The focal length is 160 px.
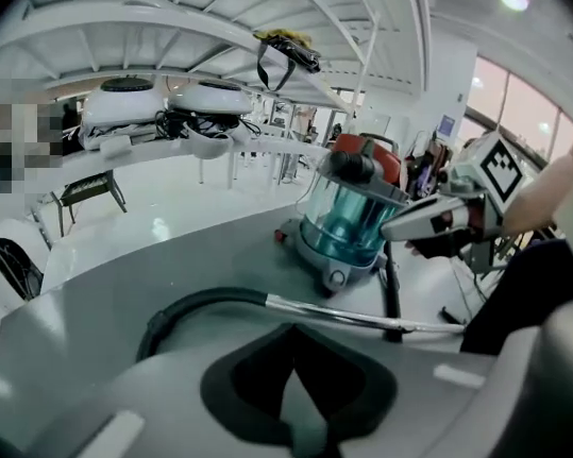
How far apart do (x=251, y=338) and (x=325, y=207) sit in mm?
386

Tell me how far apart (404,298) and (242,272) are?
0.612 meters

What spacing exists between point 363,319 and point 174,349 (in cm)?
43.1

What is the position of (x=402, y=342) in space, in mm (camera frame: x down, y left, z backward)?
(318, -333, -328)

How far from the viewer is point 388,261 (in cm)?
61.7

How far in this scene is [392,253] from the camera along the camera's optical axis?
78.1cm

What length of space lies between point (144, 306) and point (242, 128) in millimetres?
657

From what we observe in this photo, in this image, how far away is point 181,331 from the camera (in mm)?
274

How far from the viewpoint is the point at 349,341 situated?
0.328 meters

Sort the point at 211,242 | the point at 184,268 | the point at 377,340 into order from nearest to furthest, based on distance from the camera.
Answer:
1. the point at 377,340
2. the point at 184,268
3. the point at 211,242

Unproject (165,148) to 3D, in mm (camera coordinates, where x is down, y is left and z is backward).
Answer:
(-251, 362, -394)

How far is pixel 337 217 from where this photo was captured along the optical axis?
0.426 meters

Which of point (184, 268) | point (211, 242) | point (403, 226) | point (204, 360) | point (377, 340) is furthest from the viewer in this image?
point (211, 242)

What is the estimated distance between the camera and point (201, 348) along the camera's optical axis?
25.8 cm

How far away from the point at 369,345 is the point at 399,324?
0.340 ft

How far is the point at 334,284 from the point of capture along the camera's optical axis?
414mm

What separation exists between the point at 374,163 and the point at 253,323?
0.473 meters

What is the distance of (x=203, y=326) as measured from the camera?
0.298 meters

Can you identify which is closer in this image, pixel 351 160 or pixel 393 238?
pixel 393 238

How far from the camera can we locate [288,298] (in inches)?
16.83

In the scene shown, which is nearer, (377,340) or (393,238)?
(393,238)

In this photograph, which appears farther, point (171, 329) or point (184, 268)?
point (184, 268)

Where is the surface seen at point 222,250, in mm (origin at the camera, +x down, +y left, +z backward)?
(73, 227, -541)
